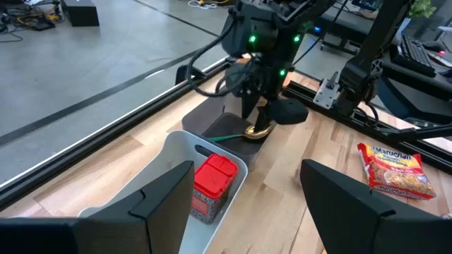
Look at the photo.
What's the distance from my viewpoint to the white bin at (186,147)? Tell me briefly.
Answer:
38.6 centimeters, roughly.
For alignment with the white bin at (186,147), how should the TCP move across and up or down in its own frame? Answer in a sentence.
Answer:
Shift 8.2 centimeters to the left and 10.6 centimeters down.
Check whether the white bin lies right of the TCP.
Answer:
nope
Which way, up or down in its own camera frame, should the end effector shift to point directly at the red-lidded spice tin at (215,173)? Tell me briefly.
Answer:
Down, in the camera frame.
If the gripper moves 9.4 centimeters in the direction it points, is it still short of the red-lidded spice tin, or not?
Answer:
yep
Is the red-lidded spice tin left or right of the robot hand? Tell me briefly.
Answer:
Left for the red-lidded spice tin.
